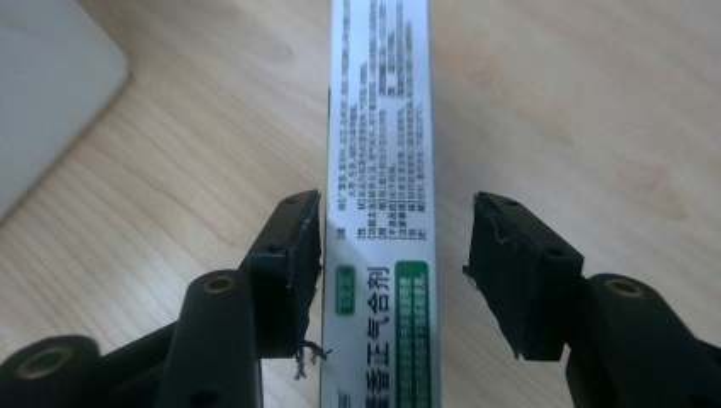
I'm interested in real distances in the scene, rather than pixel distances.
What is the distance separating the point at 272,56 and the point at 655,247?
22.4cm

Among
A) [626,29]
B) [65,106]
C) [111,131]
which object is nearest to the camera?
[65,106]

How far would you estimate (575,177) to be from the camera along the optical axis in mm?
193

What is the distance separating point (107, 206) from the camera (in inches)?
7.18

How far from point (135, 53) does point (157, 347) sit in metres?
0.194

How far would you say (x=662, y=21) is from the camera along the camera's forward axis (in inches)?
8.46

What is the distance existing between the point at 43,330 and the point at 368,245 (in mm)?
178

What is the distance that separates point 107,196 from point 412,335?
6.88 inches

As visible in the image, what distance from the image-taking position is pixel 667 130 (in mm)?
201

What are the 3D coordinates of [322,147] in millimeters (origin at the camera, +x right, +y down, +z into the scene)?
(-20, -29, 192)

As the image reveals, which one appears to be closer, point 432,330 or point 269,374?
point 432,330

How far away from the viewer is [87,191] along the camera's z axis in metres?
0.184

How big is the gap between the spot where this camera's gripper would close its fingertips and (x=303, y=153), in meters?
0.093

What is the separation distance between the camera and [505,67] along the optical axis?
20.5 cm

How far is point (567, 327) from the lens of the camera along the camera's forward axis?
7.4cm

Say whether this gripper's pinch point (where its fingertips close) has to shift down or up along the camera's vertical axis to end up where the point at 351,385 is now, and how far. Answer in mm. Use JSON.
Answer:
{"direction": "down", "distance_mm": 32}

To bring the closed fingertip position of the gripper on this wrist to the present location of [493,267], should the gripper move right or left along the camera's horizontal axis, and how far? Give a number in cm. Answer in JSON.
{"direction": "right", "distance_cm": 2.3}

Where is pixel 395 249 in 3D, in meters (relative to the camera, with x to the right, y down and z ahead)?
(0.008, 0.010, 0.084)

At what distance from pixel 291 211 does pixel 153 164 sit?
13.3 centimetres

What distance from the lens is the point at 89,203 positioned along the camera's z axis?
0.598 ft

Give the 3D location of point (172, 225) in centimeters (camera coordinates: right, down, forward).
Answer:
(-9.2, 1.1, 18.1)

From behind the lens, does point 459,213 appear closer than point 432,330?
No

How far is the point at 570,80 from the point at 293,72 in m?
0.154

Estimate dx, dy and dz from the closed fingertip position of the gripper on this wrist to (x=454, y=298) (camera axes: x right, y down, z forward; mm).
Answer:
(37, 39, 66)

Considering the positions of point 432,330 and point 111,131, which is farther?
point 111,131

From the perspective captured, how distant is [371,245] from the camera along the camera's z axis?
0.085m

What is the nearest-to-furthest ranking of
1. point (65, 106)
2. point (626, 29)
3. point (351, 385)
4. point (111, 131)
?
point (351, 385) < point (65, 106) < point (111, 131) < point (626, 29)
